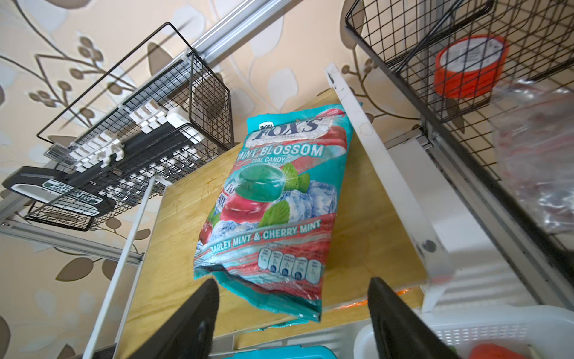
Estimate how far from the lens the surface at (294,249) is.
Around 12.5 centimetres.
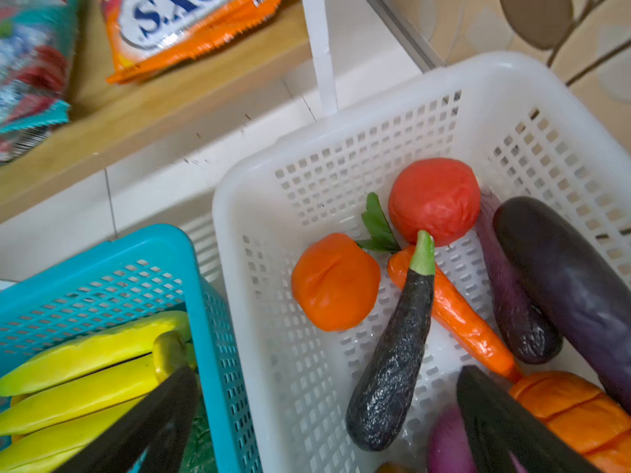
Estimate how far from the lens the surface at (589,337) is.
Around 15.2 centimetres.
